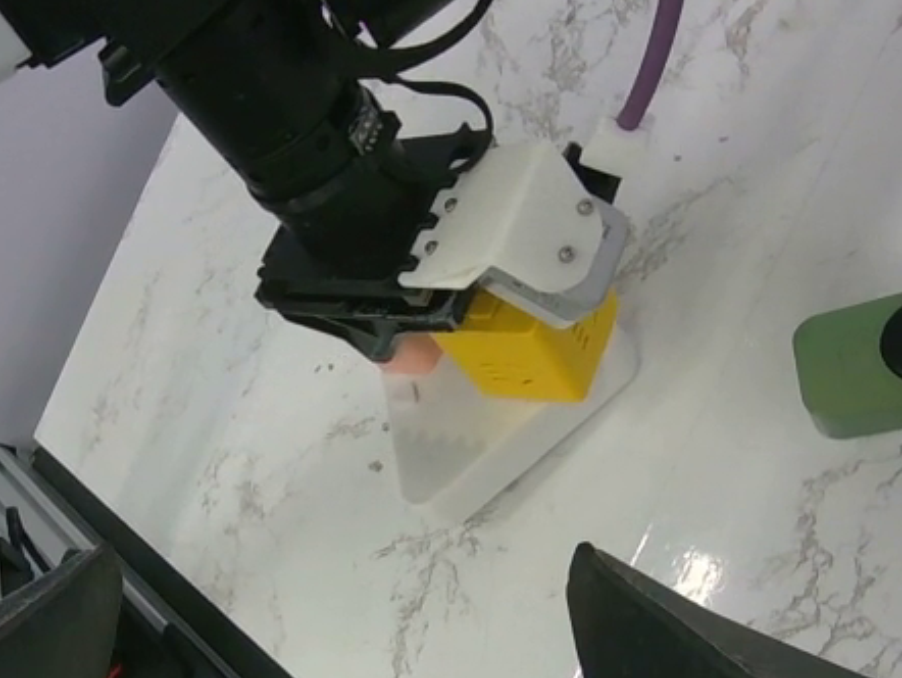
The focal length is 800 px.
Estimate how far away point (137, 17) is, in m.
0.224
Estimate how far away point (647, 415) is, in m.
0.389
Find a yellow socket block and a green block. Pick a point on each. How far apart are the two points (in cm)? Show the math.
Yellow socket block: at (511, 354), depth ≈ 34.9 cm
Green block: at (856, 395), depth ≈ 30.7 cm
Gap across the image ≈ 12.8 cm
Depth gap = 34.9 - 30.7 = 4.2 cm
Distance = sqrt(gap across the image^2 + depth gap^2) = sqrt(12.8^2 + 4.2^2) = 13.5 cm
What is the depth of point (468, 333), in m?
0.349
